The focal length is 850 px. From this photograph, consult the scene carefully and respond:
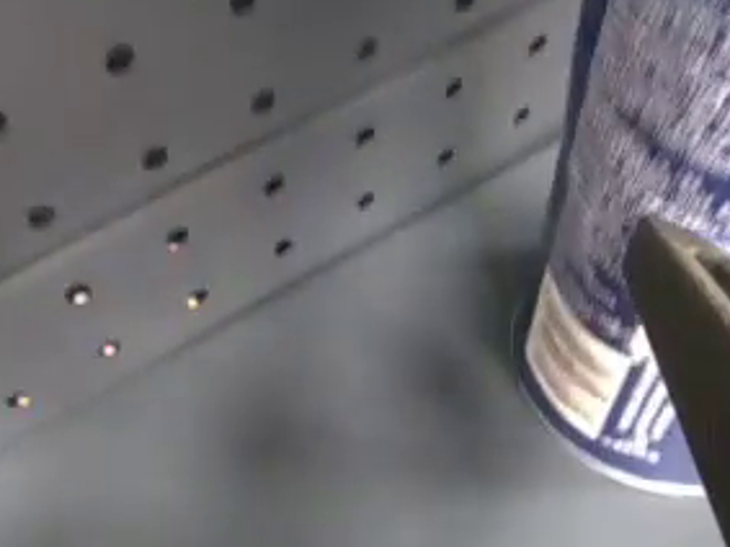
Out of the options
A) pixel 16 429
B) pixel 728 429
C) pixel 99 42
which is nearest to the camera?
pixel 728 429

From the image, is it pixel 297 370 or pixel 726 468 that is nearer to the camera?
pixel 726 468

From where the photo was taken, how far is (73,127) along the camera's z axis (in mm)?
142

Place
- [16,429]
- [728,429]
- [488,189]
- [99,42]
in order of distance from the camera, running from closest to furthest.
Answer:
[728,429] → [99,42] → [16,429] → [488,189]

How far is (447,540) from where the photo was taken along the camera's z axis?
0.18 meters

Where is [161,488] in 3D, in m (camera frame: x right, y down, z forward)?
(-0.045, 0.048, 0.183)

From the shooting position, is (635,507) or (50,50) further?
(635,507)

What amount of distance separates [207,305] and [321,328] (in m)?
0.03

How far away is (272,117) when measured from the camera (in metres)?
0.17

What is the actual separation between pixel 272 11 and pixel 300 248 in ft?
0.22

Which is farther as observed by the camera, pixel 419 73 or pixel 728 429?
pixel 419 73

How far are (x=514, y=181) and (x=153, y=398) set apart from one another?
0.365 ft

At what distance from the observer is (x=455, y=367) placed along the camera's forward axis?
0.668ft

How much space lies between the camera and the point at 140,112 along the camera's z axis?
0.486ft

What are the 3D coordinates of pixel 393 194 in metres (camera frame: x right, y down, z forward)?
(0.006, -0.019, 0.213)

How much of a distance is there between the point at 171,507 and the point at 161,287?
1.91 inches

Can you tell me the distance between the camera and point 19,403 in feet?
0.58

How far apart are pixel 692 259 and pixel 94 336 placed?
0.12 metres

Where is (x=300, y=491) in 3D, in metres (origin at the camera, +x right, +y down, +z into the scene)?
(-0.014, 0.048, 0.185)

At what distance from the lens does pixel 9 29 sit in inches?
4.81

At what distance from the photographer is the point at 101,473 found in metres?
0.18

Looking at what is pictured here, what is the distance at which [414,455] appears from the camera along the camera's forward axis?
19.1 cm
